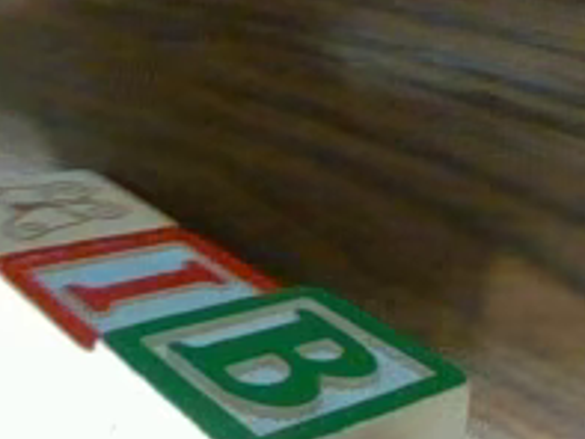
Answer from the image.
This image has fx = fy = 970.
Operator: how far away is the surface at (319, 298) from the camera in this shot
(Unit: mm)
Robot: approx. 119 mm
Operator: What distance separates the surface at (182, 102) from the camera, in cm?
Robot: approx. 15.2 cm
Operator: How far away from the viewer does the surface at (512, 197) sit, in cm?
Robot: approx. 11.8 cm
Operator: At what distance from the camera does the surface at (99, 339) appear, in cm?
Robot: approx. 10.8 cm
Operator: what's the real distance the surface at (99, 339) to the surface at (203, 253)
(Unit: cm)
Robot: approx. 2.7 cm
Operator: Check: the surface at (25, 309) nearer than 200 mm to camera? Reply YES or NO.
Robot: YES
